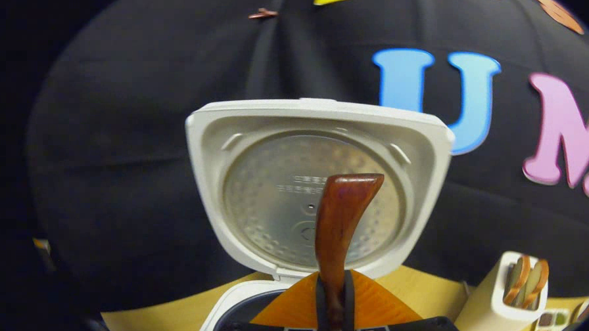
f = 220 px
Q1. camera to the point at [267, 73] distance pls
In centimeters, please. Number only.
A1. 62.4

Q2. What is the range offset of the point at [177, 197] behind the point at [352, 83] (centimeters)? Number only.
A2. 25.8

Q3. i need the depth for the point at [185, 87]
In centimeters, please. Number only.
A3. 69.4

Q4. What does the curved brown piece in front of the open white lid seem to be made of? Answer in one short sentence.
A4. It seems to be made of wood.

Q5. What is the depth value of the handle at [339, 224] (centimeters)? Number only.
A5. 9.2

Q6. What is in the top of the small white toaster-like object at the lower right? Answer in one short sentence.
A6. Two slices of what looks like bread are in the top of it.

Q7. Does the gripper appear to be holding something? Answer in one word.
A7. Yes

